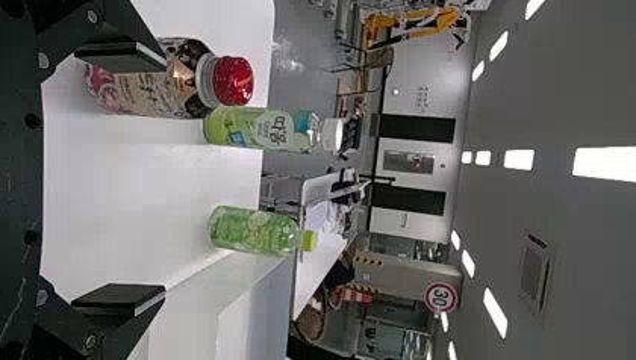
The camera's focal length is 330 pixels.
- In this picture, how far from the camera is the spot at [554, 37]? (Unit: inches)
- 163.8 inches
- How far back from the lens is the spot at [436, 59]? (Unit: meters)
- 7.937 meters
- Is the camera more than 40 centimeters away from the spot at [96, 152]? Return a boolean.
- False
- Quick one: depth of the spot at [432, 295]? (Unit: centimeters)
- 481.2 centimeters
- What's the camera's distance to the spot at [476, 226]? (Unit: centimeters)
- 660.5 centimeters
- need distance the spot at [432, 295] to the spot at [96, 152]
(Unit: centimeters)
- 519.8 centimeters
